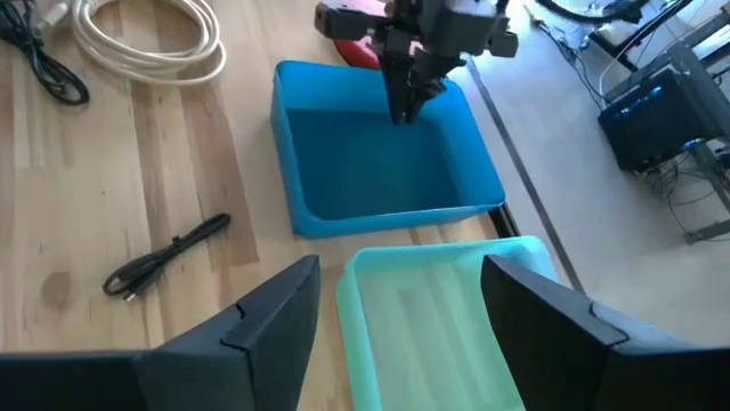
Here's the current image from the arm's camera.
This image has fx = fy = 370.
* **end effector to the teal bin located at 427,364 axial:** 8 in
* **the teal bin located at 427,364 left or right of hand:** right
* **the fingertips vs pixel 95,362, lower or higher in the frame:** higher
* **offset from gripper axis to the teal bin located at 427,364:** right: 2 in, then down: 9 in
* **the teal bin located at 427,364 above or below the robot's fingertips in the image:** below
